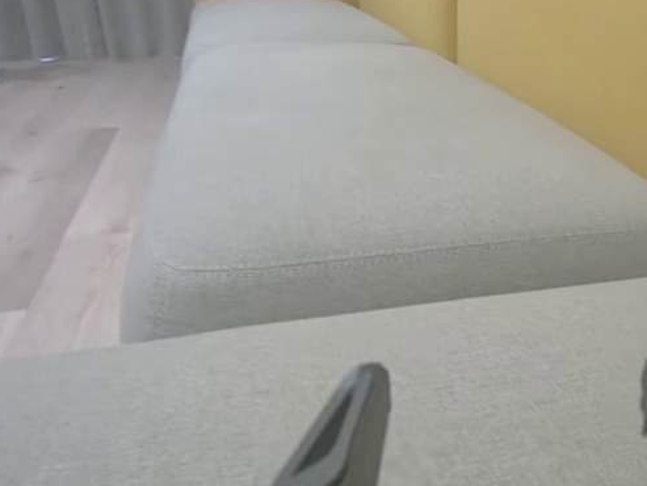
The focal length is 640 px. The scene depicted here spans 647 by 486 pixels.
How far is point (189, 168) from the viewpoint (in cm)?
75.2

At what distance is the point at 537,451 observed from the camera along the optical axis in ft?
0.83

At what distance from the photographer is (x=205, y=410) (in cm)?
31.9

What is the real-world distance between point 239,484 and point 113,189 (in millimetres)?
1621

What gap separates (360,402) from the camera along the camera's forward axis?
9.4 centimetres

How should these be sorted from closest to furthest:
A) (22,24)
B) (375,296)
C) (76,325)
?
1. (375,296)
2. (76,325)
3. (22,24)

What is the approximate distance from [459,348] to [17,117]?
2459mm

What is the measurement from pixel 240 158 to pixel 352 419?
0.67 meters

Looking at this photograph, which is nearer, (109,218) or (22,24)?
(109,218)

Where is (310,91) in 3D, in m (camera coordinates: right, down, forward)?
(-0.013, -0.221, 1.022)

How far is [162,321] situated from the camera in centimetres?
57.5

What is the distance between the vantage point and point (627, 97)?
0.80 metres

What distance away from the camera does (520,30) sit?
3.815 ft

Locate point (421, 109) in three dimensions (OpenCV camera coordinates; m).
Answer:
(0.133, -0.181, 0.896)

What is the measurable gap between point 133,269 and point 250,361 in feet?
0.98

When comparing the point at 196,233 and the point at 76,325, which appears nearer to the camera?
the point at 196,233

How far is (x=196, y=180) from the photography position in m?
0.71

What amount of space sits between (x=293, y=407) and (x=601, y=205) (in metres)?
0.44

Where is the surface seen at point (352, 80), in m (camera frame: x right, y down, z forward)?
(0.050, -0.255, 1.081)

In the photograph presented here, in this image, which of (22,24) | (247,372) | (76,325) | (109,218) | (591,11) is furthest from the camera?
(22,24)

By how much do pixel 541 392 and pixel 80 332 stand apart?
3.281ft

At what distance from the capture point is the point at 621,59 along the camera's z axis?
823 mm
